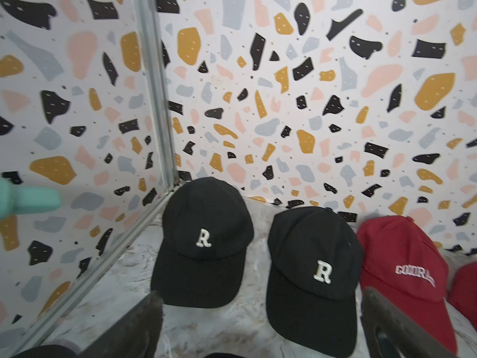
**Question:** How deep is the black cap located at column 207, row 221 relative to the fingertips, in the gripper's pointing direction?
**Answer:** about 24.1 centimeters

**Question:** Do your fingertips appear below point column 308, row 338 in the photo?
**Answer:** no

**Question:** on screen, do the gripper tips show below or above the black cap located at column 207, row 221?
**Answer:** below

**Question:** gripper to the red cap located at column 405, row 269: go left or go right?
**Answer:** right

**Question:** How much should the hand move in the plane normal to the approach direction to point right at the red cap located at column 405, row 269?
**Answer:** 27.1 centimeters to the right and 20.7 centimeters down

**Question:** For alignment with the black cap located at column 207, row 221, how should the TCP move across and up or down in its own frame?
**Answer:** 9.8 centimeters to the left and 13.5 centimeters down

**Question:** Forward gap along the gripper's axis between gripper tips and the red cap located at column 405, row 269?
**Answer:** about 20.2 centimeters

